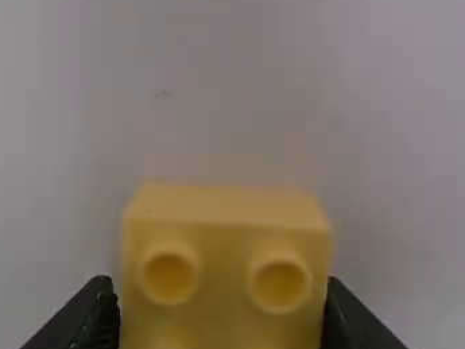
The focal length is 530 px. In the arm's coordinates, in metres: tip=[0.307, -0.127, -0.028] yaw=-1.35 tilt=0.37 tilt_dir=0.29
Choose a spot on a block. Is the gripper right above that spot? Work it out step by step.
Block: pixel (227, 266)
Going straight down, the gripper lands at: (212, 306)
Gap right in the picture ≈ 0.003 m
Gap up in the picture ≈ 0.013 m
Picture right, in the arm's axes = (cos(yaw), sin(yaw)) = (cos(-1.35), sin(-1.35)) = (0.219, -0.976)
Picture up, in the arm's axes = (-sin(yaw), cos(yaw)) = (0.976, 0.219)
Move = gap right × picture right + gap up × picture up = 0.003 × (0.219, -0.976) + 0.013 × (0.976, 0.219) = (0.013, 0.000) m
Target = tip + move = (0.307, -0.127) + (0.013, 0.000) = (0.320, -0.127) m
Length of the move = √(0.013² + 0.000²) = 0.013 m
Lined up (within 0.02 m)? 0.013 < 0.02, so yes
